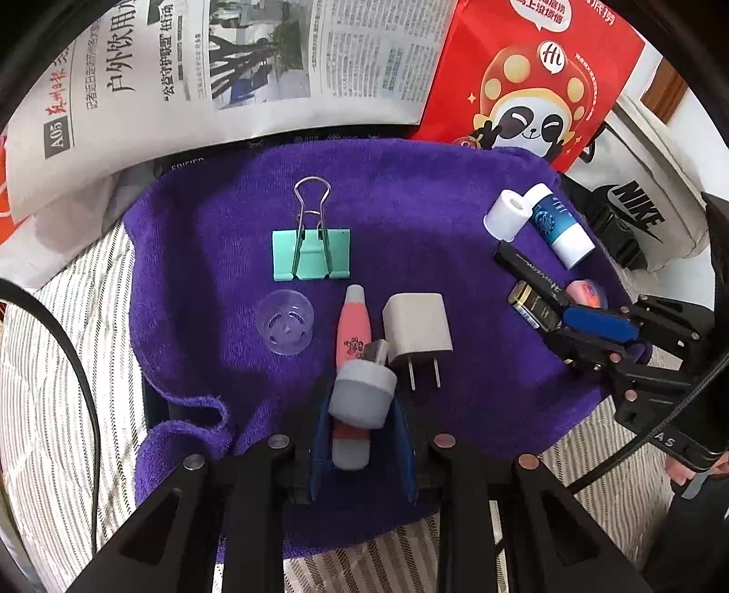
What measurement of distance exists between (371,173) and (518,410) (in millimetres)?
180

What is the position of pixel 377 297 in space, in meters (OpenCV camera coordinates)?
(0.010, -0.010, 0.152)

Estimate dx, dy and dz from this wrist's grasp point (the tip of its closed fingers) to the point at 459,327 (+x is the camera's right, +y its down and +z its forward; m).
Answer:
(0.057, -0.028, 0.022)

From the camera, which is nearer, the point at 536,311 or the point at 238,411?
the point at 238,411

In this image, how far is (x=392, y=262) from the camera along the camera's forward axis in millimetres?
163

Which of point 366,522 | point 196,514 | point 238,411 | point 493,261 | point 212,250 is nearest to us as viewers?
point 196,514

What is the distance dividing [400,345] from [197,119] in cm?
15.3

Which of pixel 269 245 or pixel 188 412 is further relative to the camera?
pixel 269 245

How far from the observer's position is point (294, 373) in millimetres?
128

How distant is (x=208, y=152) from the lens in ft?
0.458

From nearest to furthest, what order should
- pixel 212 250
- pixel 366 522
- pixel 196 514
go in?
pixel 196 514
pixel 366 522
pixel 212 250

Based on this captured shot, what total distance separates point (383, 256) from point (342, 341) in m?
0.065

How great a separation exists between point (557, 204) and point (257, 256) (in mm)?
238

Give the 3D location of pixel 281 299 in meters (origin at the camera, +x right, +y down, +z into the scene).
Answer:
(-0.040, -0.008, 0.141)

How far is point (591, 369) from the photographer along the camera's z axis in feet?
0.389

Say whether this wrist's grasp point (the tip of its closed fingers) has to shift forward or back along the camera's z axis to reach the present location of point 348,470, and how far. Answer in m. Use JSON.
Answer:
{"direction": "back", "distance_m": 0.020}

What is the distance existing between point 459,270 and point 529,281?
0.053 metres

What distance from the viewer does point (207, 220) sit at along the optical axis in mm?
145

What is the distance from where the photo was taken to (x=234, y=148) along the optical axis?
141mm

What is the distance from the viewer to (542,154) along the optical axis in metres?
0.216

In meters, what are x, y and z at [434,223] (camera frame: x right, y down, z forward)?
(0.053, -0.064, 0.184)

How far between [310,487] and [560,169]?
0.389 meters

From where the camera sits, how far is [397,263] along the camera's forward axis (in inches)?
6.43

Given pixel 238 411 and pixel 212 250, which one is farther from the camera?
pixel 212 250

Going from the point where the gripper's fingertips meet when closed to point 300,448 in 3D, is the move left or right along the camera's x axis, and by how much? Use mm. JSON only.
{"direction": "left", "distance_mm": 17}

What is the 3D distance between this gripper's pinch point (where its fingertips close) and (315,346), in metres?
0.029

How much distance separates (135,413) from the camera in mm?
108
